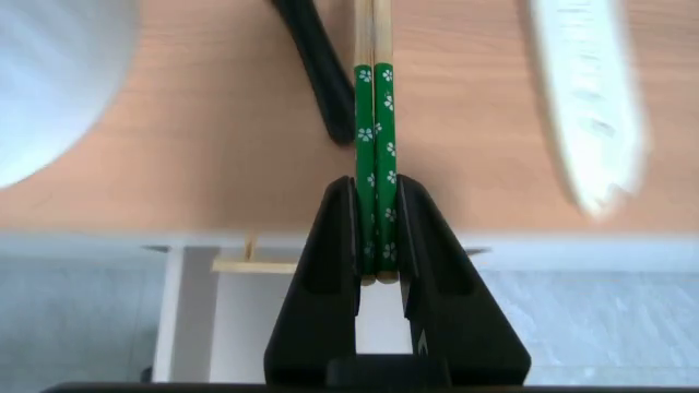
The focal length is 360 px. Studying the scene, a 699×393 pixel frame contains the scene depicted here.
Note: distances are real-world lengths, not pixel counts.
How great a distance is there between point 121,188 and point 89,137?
34 millimetres

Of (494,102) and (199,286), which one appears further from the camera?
(199,286)

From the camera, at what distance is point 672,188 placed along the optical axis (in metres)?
0.185

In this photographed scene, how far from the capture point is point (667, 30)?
222 mm

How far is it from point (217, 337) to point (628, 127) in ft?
1.720

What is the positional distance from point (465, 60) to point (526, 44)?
0.039 m

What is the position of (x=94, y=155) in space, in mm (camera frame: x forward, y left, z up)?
(175, 125, 20)

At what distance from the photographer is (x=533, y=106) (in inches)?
7.66

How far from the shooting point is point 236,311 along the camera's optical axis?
520 millimetres

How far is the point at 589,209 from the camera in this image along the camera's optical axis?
0.560 ft

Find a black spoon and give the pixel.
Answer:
(311, 66)

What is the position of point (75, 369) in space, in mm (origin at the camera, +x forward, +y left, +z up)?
(822, 630, -402)

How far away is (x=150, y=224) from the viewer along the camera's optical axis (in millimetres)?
167

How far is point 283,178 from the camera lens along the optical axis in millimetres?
178

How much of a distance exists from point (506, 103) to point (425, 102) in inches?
1.77

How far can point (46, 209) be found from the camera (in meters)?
0.169

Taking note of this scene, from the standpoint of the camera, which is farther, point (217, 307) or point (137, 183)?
point (217, 307)

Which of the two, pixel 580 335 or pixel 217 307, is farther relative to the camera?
pixel 580 335
